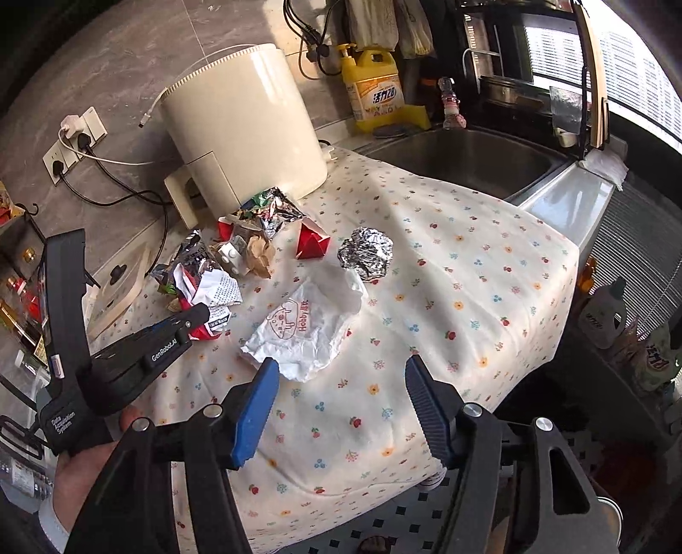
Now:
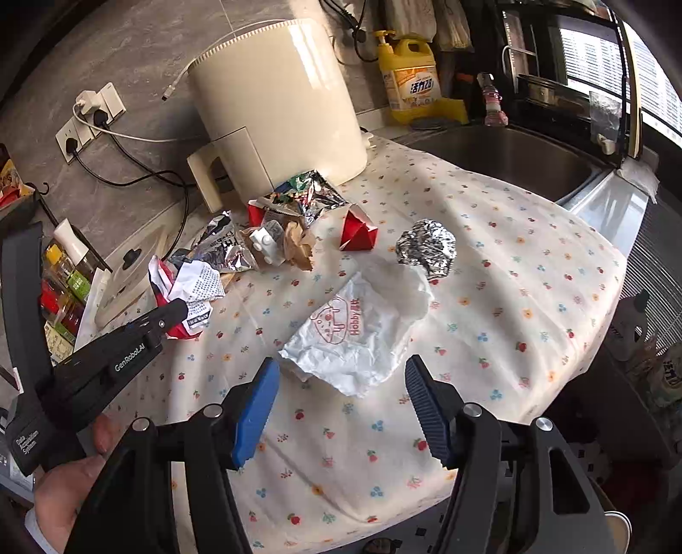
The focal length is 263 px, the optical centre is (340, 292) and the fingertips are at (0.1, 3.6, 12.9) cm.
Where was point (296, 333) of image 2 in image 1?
[255, 331]
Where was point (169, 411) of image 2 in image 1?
[154, 407]
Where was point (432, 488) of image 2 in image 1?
[369, 462]
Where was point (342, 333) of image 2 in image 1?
[292, 330]
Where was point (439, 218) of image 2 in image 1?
[380, 224]
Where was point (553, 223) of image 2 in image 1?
[496, 219]
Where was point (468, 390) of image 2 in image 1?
[398, 374]
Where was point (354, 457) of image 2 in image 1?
[300, 434]
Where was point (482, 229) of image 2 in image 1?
[422, 230]
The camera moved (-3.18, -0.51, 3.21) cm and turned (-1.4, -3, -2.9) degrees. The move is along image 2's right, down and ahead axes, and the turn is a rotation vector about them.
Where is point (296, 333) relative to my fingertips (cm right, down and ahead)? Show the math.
In image 1: (255, 331)
Lens distortion: too large to triangulate
Estimated depth ≈ 19.2 cm
Right of the camera = (x - centre x) · depth / focal length = (296 - 340) · 19.2 / 263 = -3.2 cm
Down from the camera = (y - centre y) · depth / focal length = (333 - 292) · 19.2 / 263 = 3.0 cm
From the fingertips = (right, down, depth) - fingertips = (-3.2, 3.0, 19.2) - (0.1, 3.6, 12.9) = (-3.3, -0.6, 6.3) cm
Between the fingers? no
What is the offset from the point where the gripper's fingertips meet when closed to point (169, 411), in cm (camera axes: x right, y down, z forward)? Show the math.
In image 1: (154, 407)
Lens distortion: large, but it has little effect on this depth
Without the rotation = (154, 407) rotated by (1.4, 3, 2.9) degrees = (170, 387)
Shift in y = 387 - 411 = -24 px
Pixels from centre = 387 - 292 = 95 px
Depth = (focal length · move down - pixels from centre · move ahead) / shift = (263 · (-0.51) - 95 · 3.21) / (-24) = (-134.13 - 304.95) / (-24) = -439.08 / (-24) = 18.3 cm
Right of the camera ≈ -15.6 cm
Down from the camera ≈ 10.8 cm
From the fingertips = (right, down, depth) - fingertips = (-15.6, 10.8, 18.3) - (0.1, 3.6, 12.9) = (-15.7, 7.2, 5.4) cm
Between the fingers? no
